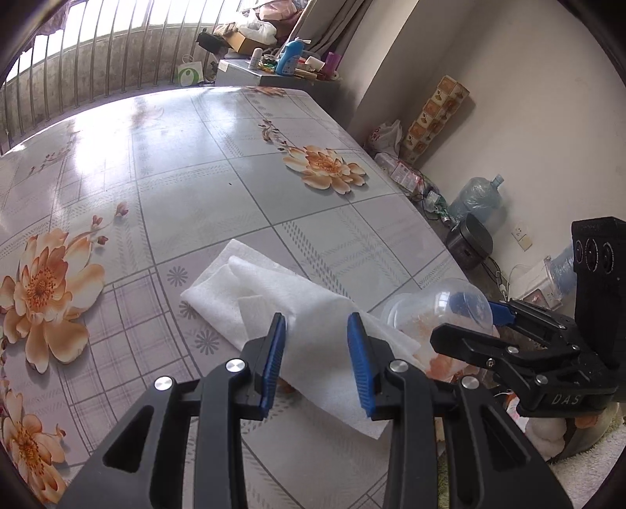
**Question:** The spot at <320, 420> is how far from the camera, in cm? Roughly is fine. Answer in JSON.
**Answer:** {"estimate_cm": 12}

**Question:** The spot at <213, 213> is how far from the camera, in cm? Roughly is fine. Answer in JSON.
**Answer:** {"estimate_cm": 18}

**Question:** The spot at <162, 247> is how far from the camera, in cm? Roughly is fine. Answer in JSON.
**Answer:** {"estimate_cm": 15}

**Question:** The spot at <302, 139> is how far from the camera, in cm? Roughly is fine. Answer in JSON.
**Answer:** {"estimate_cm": 30}

**Question:** The spot at <432, 306> is how far from the camera, in cm? Roughly is fine. Answer in JSON.
**Answer:** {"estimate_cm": 14}

**Question:** The spot at <377, 202> is how far from the camera, in cm? Roughly is fine. Answer in JSON.
**Answer:** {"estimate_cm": 27}

**Question:** What distance is there between the spot at <307, 269> and the spot at <302, 139>, in cm? Roughly is fine. Answer in JSON.
**Answer:** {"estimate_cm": 21}

**Question:** Give me the depth of the spot at <307, 269>. Use cm. Roughly is fine. Answer in JSON.
**Answer:** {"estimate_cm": 18}

